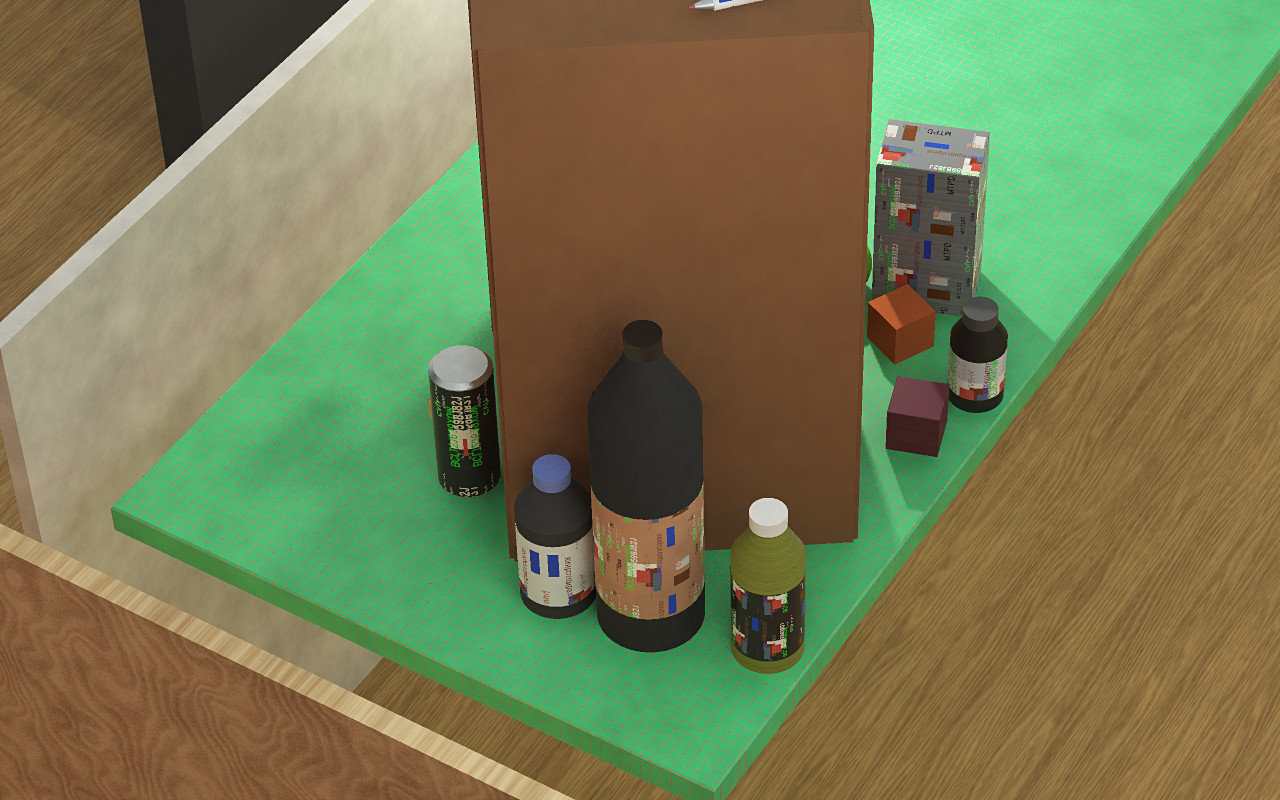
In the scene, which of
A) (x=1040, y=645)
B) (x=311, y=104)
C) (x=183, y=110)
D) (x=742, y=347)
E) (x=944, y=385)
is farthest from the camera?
(x=183, y=110)

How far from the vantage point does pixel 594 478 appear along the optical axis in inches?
102.52

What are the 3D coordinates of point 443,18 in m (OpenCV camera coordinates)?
(-0.186, -0.361, 3.193)

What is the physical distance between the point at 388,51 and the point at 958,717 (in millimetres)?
943

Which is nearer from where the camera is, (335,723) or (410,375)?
(335,723)

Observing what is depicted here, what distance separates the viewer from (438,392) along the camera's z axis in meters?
2.751

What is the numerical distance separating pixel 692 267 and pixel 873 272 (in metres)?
0.434

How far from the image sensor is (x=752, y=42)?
7.918 feet

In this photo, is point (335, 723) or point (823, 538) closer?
point (335, 723)

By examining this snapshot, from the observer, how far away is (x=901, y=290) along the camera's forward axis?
9.653 feet

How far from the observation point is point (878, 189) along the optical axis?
289.6cm

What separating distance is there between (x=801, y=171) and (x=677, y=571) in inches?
13.77

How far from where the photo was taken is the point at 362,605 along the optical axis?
275.1 centimetres

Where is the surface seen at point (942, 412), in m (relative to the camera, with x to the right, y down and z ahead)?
(0.254, 0.010, 2.837)

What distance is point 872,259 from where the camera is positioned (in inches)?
119.44

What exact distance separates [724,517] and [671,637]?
0.391 feet

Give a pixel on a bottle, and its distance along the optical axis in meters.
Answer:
[647,497], 2.581 meters

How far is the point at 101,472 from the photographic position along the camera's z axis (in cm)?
295.9
